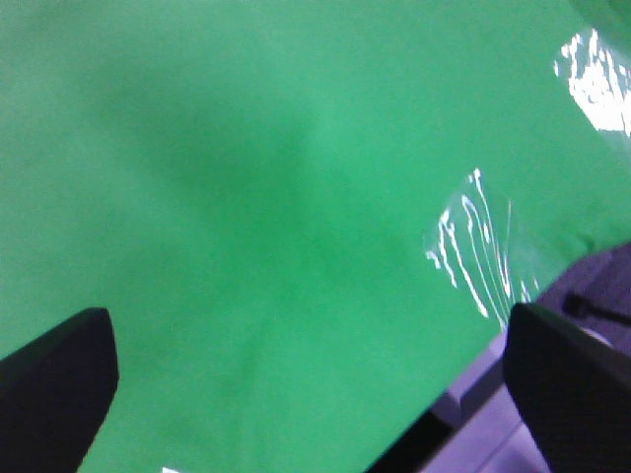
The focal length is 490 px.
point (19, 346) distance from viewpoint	9 in
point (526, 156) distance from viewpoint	12 in
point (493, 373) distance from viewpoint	11 in
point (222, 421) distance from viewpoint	10 in
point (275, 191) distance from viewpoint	10 in
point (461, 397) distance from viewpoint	11 in
